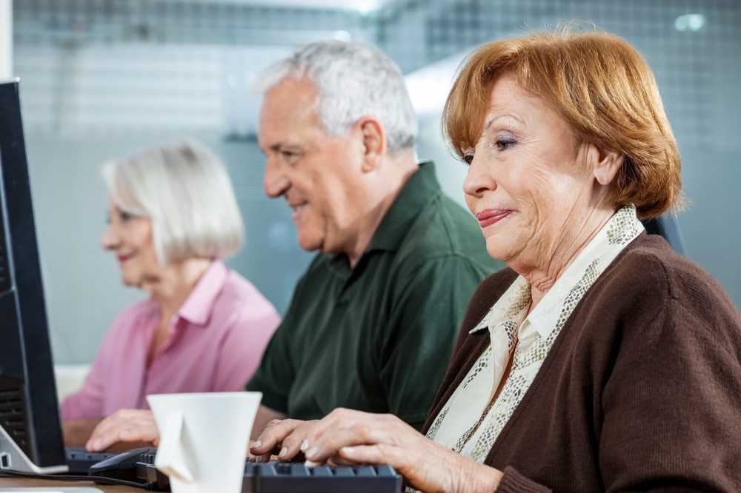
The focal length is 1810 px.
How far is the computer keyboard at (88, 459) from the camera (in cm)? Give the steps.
Edges: (65, 451), (114, 454)
True size ≈ 4.8 cm
Size in pixels = √((114 − 65)² + (454 − 451)²) = 49 px
Distance = focal length × true size ÷ size in pixels = 1810 × 4.8 ÷ 49 = 177.3 cm
